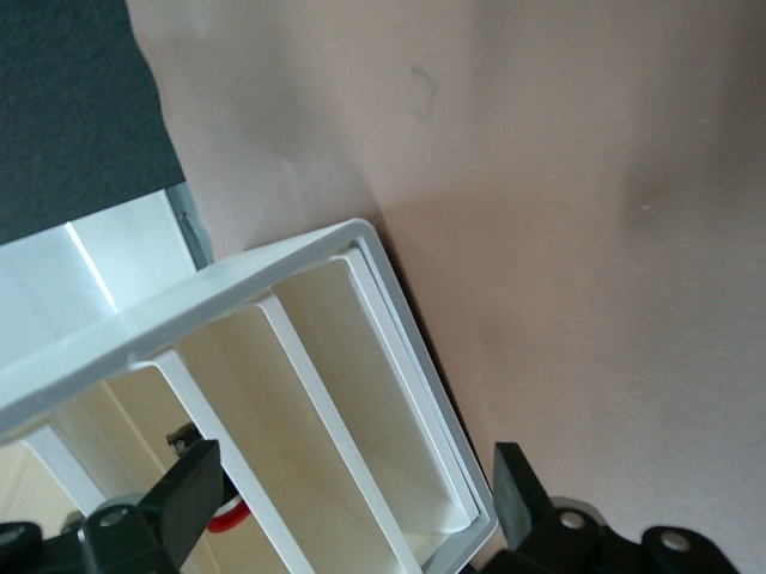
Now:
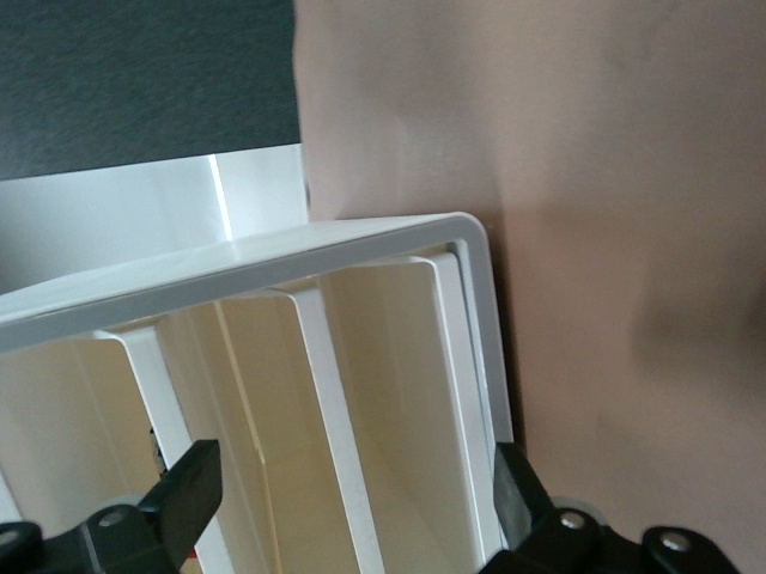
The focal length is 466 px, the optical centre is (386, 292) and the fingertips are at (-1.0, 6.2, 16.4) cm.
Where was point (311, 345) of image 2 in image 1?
[284, 340]
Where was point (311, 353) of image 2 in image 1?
[287, 347]
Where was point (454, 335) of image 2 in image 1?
[376, 309]
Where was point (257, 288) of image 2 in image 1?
[230, 307]
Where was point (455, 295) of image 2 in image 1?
[367, 278]
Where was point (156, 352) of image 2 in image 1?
[182, 367]
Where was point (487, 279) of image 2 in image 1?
[386, 262]
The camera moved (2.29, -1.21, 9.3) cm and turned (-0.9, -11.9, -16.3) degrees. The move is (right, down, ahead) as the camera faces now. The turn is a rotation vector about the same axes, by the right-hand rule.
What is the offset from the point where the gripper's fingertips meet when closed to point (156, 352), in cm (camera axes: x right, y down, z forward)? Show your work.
In image 1: (182, 367)
Lens distortion: small
Corrected for the turn = (182, 367) rotated by (0.9, 11.9, 16.3) degrees = (278, 312)
Parallax in x = 278 - 156 = 122 px
Pixels from centre = 278 - 386 = -108 px
Depth = (focal length · move right - pixels from centre · move ahead) / parallax = (466 · 2.29 - (-108) · 9.3) / 122 = (1067.14 - (-1004.4)) / 122 = 2071.54 / 122 = 17.0 cm
Right of the camera = (x - centre x) · depth / focal length = (156 - 386) · 17.0 / 466 = -8.4 cm
Down from the camera = (y - centre y) · depth / focal length = (352 - 292) · 17.0 / 466 = 2.2 cm
From the fingertips = (right, down, depth) - fingertips = (-8.4, 2.2, 17.0) - (-1.0, 6.2, 16.4) = (-7.4, -4.0, 0.6) cm
Between the fingers? no
